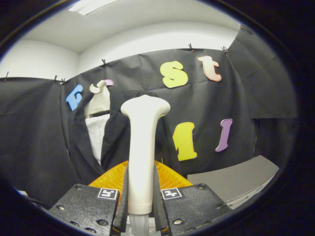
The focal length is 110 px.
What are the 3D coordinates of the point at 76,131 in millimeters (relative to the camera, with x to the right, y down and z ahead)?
(-279, 56, 287)

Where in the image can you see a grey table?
[234,180]

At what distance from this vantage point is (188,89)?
27.25 inches

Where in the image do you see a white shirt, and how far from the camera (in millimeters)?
(96, 136), 288 millimeters

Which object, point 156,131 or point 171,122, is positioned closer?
point 156,131

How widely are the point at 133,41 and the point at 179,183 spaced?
4.456 ft

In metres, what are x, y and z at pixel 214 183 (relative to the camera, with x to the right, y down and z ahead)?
(0.270, 0.324, 0.321)

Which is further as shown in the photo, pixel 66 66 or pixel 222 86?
pixel 66 66

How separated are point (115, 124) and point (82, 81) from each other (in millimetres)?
882

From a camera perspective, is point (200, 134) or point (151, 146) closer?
point (151, 146)

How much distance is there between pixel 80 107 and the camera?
1.036ft

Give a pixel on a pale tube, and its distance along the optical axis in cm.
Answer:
[141,166], 10.4 cm

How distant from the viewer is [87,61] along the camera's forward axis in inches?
37.87

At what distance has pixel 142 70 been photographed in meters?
0.714

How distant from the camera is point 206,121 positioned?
2.209 ft

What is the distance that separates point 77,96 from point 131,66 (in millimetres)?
584

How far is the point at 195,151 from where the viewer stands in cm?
67.6

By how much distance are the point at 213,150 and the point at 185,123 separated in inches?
13.00

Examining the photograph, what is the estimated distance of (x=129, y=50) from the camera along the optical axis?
2.829ft

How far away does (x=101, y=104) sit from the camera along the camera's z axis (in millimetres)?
319
